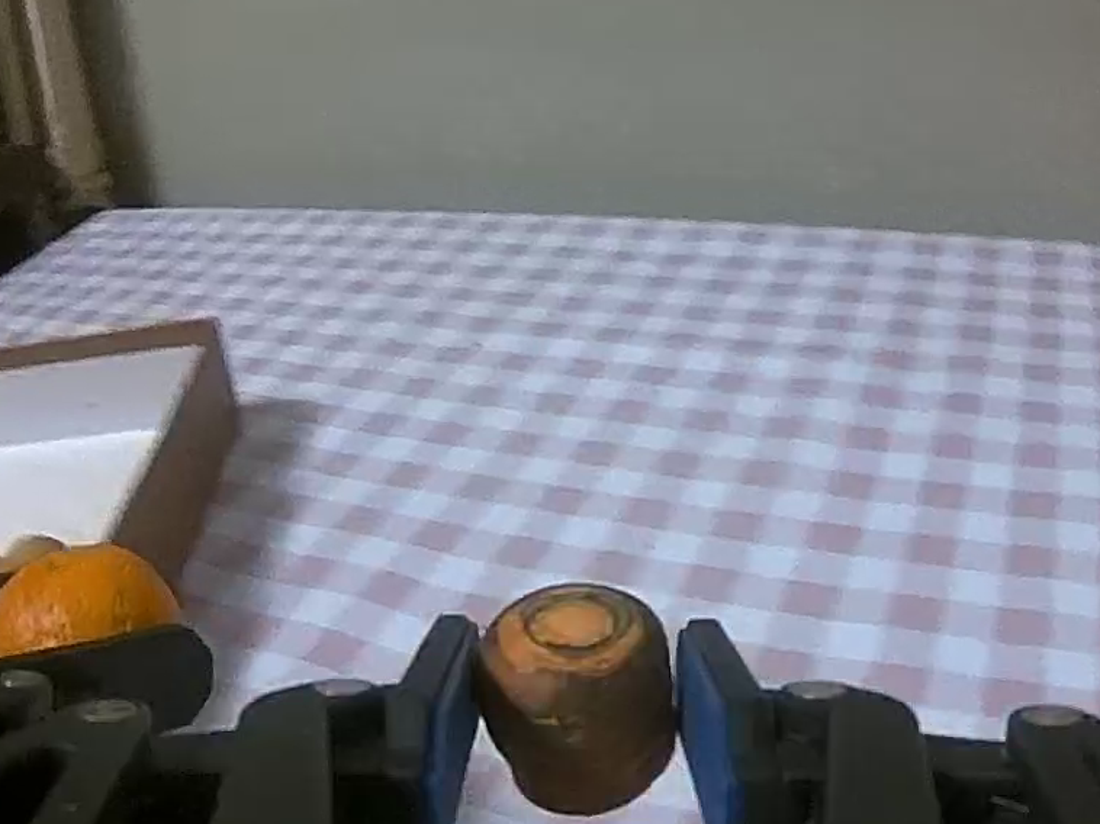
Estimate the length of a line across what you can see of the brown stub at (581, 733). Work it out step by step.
True size ~ 3.1 cm
Edges: (564, 585), (591, 816)
Apparent size = sqrt((591 - 564)**2 + (816 - 585)**2) = 233 px
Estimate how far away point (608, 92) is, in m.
0.598
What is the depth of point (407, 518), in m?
0.350
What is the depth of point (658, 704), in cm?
13.5
